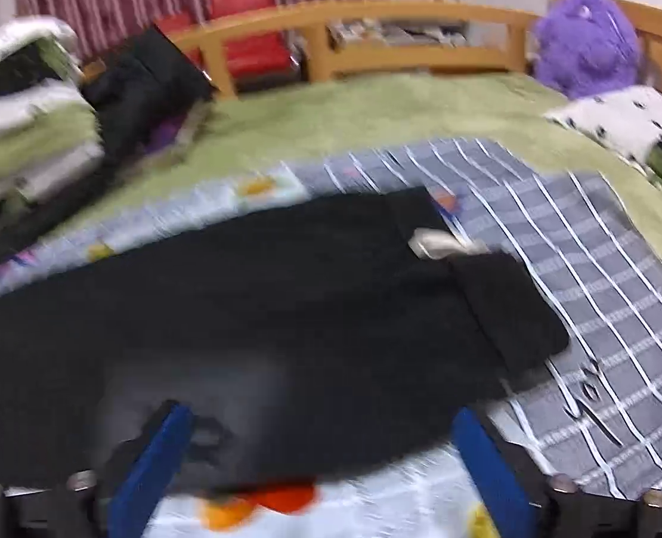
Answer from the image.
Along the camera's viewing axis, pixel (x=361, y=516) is 0.18 meters out.
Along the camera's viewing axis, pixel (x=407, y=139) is 0.60 meters out.
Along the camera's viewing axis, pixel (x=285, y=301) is 0.28 meters out.
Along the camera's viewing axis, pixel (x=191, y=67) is 0.67 meters out.
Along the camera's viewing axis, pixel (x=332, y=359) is 0.24 meters out.
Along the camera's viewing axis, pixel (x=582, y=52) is 0.69 meters out.
